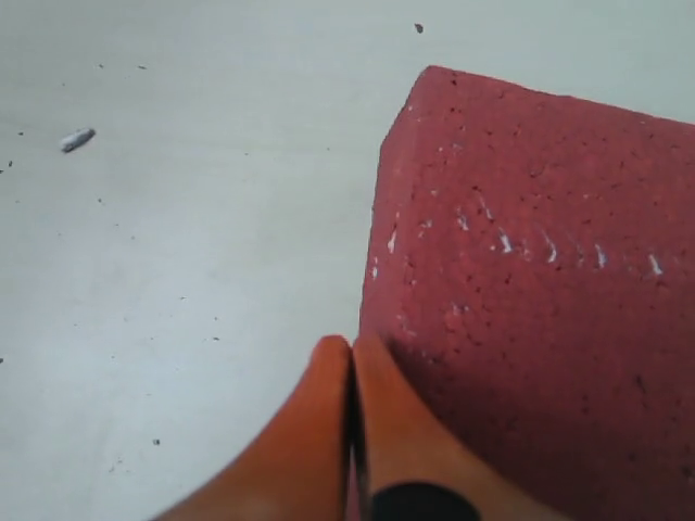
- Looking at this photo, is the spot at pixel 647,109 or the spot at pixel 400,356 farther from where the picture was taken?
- The spot at pixel 647,109
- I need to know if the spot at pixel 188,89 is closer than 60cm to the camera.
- Yes
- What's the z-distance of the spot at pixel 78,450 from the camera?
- 22.7cm
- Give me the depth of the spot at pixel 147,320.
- 24.2cm
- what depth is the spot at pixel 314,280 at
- 24.8cm
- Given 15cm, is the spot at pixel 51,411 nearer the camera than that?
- No
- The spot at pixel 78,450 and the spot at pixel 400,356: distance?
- 17.7cm
